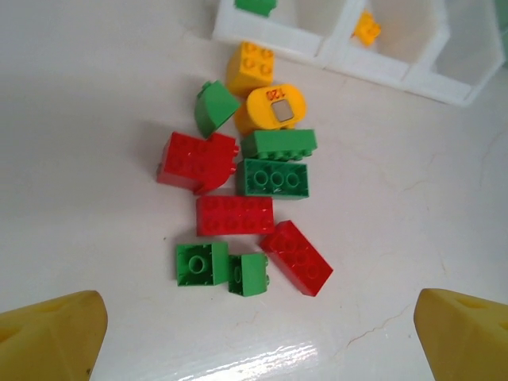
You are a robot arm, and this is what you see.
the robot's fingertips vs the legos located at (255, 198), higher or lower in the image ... lower
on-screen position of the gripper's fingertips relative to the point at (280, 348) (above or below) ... above
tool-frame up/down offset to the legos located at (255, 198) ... down 50 mm
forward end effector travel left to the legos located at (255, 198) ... 167 mm
